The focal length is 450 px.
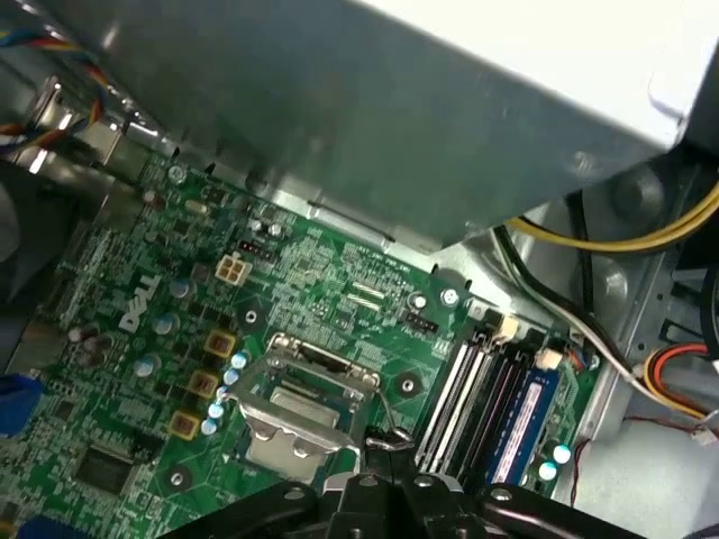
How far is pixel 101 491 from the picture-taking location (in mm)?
186

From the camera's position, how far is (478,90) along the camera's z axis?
6.8cm

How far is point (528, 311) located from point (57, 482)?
0.725 ft

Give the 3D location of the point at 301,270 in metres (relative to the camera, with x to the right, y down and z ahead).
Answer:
(-0.026, -0.002, 0.198)

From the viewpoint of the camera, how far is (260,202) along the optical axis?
0.198 metres

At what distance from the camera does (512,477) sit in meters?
0.171

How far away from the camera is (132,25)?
100mm

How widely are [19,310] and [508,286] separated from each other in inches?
7.62

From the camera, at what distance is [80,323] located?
0.624 feet

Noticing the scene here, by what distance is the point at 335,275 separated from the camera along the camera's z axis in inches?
7.84

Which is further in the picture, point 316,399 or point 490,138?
point 316,399

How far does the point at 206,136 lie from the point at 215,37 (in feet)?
0.281

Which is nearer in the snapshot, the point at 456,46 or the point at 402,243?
the point at 456,46

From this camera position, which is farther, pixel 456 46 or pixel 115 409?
pixel 115 409

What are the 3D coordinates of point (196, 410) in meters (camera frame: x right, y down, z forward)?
(-0.070, 0.058, 0.189)

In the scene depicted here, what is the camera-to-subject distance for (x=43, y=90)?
0.499 feet

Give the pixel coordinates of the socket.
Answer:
(294, 431)

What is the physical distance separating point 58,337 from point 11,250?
0.207ft
